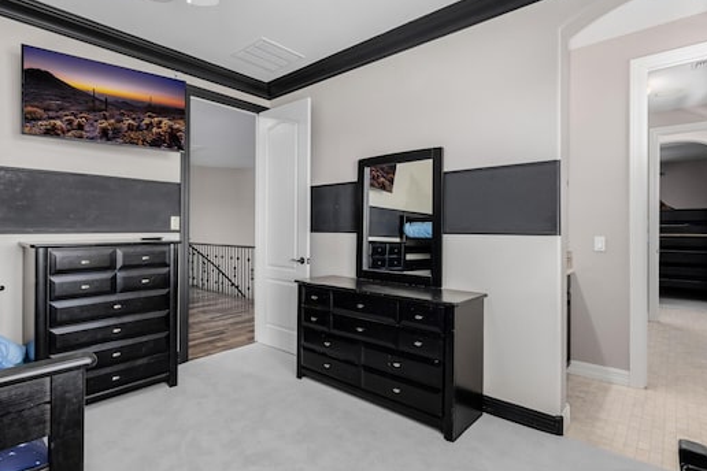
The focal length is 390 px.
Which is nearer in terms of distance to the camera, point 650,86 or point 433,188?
point 433,188

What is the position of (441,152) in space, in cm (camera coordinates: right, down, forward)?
(65, -61, 286)

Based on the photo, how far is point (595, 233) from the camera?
334 centimetres

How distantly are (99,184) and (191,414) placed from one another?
1917 mm

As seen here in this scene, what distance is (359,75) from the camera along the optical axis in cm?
348

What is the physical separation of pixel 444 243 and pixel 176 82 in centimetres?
265

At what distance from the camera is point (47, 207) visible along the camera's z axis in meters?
2.91

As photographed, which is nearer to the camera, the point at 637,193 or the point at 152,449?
the point at 152,449

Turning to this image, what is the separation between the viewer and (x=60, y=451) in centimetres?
130

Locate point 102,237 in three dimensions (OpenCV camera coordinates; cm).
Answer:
(-199, 1, 317)

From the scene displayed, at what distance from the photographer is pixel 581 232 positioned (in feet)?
11.2

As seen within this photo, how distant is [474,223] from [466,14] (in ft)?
4.77

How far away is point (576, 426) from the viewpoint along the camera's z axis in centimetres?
248

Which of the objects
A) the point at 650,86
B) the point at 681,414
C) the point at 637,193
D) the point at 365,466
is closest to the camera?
the point at 365,466

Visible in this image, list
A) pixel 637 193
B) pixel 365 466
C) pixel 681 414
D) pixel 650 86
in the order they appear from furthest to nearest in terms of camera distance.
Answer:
pixel 650 86 > pixel 637 193 > pixel 681 414 > pixel 365 466

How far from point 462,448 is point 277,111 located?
324cm

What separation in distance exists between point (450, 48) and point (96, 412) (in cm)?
352

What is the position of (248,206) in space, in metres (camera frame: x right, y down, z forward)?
(-2.35, -0.67, 8.90)

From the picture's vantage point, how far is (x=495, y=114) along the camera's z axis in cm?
262

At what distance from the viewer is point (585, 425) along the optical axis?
8.18 feet

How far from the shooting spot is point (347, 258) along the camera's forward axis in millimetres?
3560

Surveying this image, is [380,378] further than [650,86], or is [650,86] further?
[650,86]

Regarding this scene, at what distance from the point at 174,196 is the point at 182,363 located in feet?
4.97
